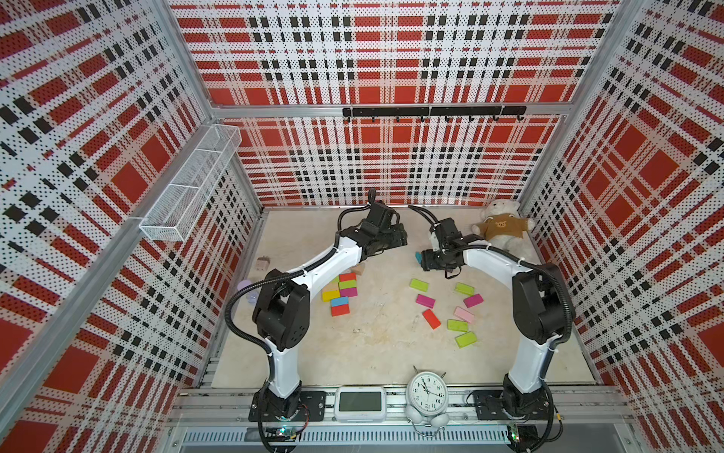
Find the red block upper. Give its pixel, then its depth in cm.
(352, 277), 100.8 cm
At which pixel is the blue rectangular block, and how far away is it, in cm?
(336, 301), 95.2 cm
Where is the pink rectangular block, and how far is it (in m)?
(462, 314), 0.915 m
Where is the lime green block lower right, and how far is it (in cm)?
(458, 325), 88.5 cm
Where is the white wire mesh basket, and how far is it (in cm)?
(174, 218), 69.6 cm
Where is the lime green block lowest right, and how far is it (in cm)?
(464, 339), 86.6 cm
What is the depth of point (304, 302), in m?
0.48
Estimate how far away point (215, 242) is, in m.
0.96
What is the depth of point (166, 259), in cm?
74.1
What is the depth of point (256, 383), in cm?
63.0
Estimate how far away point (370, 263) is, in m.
1.05
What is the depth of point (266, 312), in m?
0.51
